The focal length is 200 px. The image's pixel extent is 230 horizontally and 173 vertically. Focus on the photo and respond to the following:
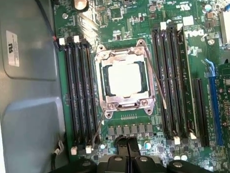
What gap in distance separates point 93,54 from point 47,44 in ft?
0.207

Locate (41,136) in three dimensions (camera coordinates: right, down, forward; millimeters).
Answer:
(-81, 55, 214)

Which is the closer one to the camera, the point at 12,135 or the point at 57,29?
the point at 12,135

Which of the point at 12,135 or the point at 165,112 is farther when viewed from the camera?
the point at 165,112

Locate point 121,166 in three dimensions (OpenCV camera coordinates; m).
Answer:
(0.003, 0.040, 0.099)

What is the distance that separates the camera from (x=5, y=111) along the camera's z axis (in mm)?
153

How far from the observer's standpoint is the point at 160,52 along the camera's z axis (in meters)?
0.271

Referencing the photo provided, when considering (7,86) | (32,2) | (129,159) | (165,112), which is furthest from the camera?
(165,112)

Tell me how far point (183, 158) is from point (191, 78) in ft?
0.351

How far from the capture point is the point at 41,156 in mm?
212

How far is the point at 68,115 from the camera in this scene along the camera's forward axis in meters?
0.280

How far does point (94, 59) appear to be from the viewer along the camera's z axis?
277mm

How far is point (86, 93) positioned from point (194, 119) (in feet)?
0.473

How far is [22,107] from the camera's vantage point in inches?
7.11

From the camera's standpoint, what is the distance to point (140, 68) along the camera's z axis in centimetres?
26.8

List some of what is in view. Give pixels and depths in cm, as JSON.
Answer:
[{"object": "cpu", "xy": [125, 80], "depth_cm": 26.7}]

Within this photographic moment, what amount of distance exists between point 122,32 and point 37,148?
182 millimetres

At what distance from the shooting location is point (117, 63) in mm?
268
